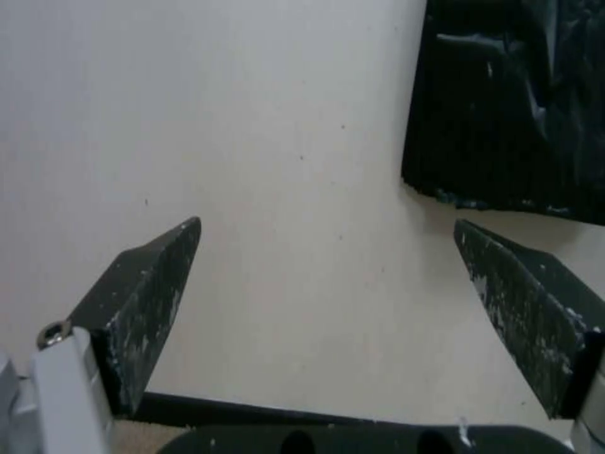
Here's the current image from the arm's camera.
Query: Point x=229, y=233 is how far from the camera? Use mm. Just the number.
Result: 521
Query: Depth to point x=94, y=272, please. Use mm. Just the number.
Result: 557
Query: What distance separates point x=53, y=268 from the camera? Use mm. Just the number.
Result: 563
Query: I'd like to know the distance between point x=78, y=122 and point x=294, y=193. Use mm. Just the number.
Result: 359
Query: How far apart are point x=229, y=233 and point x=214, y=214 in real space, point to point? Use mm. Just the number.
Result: 34
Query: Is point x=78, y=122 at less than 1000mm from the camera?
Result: yep
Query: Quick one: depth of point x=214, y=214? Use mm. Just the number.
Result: 514
